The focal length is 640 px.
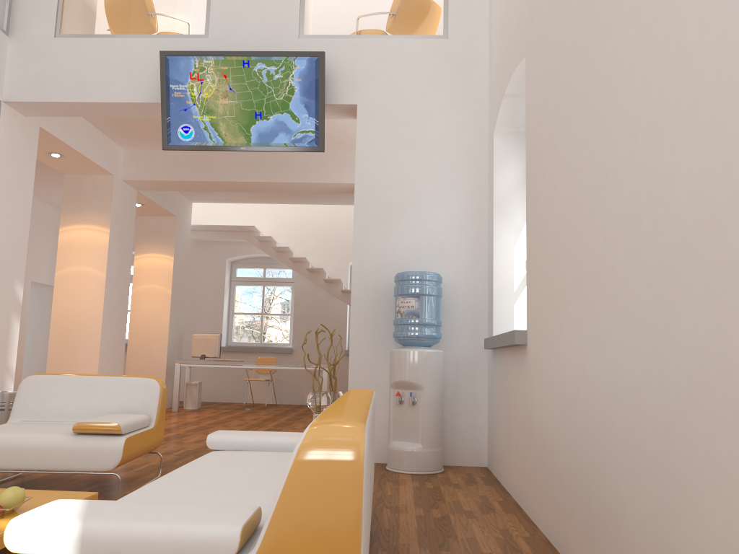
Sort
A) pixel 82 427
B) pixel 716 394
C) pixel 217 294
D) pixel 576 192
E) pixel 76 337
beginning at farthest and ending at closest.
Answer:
pixel 217 294, pixel 76 337, pixel 82 427, pixel 576 192, pixel 716 394

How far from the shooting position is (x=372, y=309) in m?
5.26

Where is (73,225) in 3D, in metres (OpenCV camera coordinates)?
(-3.61, -0.63, 7.82)

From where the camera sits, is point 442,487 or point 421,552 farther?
point 442,487

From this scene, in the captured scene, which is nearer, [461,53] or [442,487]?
[442,487]

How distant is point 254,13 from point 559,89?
362 cm

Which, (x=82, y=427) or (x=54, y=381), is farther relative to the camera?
(x=54, y=381)

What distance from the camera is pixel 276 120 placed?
17.7ft

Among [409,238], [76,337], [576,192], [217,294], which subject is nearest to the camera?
[576,192]

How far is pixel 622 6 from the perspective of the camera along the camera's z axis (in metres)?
2.11

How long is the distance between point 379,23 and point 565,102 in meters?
3.24

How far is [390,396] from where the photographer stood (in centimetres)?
486

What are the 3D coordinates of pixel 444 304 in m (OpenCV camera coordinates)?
(0.61, 0.23, 5.24)

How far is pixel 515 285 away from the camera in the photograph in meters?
4.93

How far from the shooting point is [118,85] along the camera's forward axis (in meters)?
5.63

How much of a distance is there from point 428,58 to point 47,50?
339 centimetres

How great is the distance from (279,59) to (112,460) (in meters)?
3.43

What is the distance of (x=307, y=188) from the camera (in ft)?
27.1

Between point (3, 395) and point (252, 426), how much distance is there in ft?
9.29

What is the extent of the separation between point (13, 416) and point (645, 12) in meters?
4.08

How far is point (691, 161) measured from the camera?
1.58m

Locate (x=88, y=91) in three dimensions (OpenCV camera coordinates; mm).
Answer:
(-2474, -1636, 5634)

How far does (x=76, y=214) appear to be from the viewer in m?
7.85
